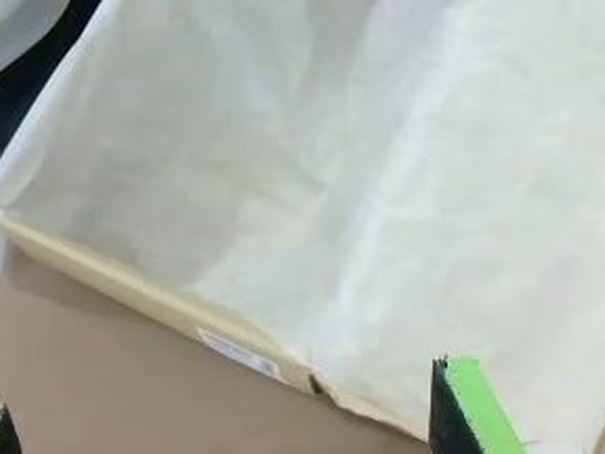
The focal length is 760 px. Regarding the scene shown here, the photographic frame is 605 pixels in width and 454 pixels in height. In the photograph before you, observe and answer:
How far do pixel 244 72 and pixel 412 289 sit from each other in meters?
0.249

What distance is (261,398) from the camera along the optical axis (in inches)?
19.11

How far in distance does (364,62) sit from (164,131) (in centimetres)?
15.9

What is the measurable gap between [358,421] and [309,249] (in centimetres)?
11.6

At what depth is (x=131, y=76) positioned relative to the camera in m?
0.495

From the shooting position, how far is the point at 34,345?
0.511 meters

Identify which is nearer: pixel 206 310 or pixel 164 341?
pixel 206 310

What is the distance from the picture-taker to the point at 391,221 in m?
0.388

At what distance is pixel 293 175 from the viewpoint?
0.533m

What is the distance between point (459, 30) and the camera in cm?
42.2

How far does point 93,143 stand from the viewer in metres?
0.489

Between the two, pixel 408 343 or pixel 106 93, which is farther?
pixel 106 93

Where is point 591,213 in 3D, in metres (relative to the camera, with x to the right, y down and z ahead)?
(0.179, -0.006, 0.450)

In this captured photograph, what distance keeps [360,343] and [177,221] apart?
0.204 meters

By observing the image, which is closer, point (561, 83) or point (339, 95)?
point (561, 83)

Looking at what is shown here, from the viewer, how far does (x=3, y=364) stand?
50.8 cm

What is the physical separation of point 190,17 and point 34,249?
0.652ft

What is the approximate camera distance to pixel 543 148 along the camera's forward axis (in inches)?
17.20

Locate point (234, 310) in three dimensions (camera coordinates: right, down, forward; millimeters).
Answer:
(-44, 55, 503)

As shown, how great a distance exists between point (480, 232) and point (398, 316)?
0.229ft

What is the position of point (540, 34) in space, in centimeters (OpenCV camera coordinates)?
(14.8, -11.4, 44.2)
